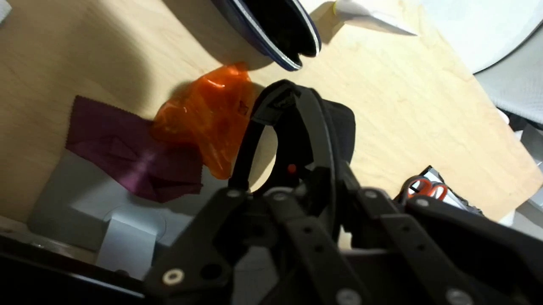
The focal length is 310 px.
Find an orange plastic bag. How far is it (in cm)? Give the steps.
Position in the image: (214, 116)
Edge pixels: (193, 144), (245, 65)
Size in the image = √((245 − 193)² + (144 − 65)²) = 95 px
Real size ≈ 12.0 cm
Distance = focal length × real size ÷ size in the image = 310 × 12.0 ÷ 95 = 39.2 cm
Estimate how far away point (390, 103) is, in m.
0.46
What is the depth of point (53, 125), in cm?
37.3
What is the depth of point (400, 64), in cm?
43.3
